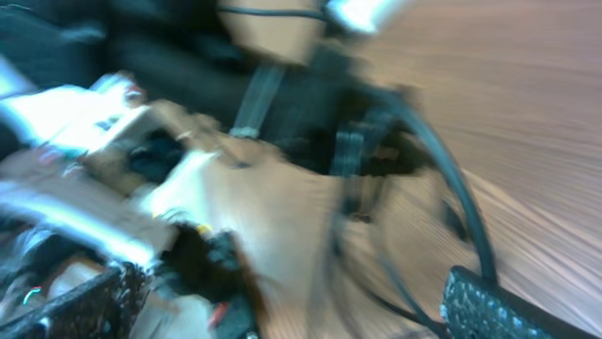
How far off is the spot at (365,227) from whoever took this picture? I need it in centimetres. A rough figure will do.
46 cm.
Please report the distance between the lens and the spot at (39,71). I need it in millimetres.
Roughly 183 mm.
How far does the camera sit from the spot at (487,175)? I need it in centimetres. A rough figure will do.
Roughly 40 cm from the viewpoint.
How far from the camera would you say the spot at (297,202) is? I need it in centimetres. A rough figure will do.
About 59 cm.
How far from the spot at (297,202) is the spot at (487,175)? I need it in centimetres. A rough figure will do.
I get 32 cm.
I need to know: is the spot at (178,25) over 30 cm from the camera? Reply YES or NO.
NO
